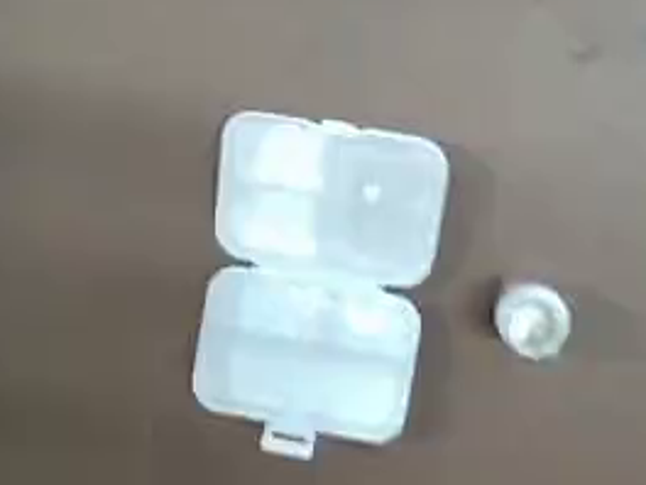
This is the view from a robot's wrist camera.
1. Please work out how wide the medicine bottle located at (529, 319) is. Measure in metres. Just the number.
0.037
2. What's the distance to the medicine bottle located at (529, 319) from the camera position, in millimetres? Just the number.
434
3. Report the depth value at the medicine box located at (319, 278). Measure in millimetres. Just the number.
475
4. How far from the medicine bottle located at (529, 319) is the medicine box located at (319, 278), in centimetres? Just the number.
10.7
